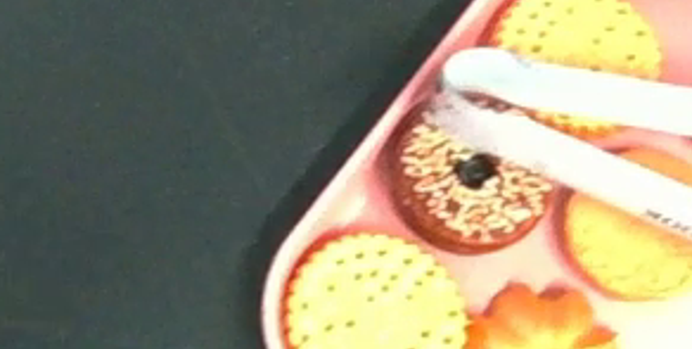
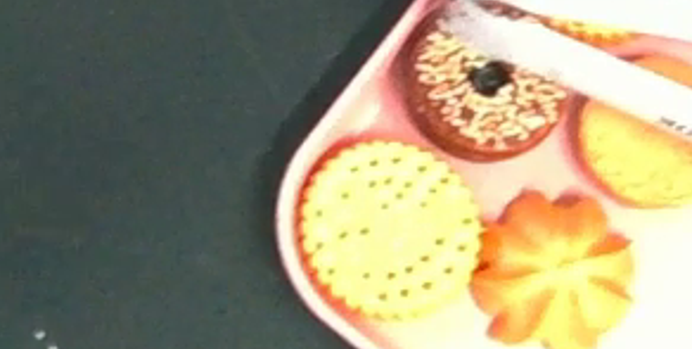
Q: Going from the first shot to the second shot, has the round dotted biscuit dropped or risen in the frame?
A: risen
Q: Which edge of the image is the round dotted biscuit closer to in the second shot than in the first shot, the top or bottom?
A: top
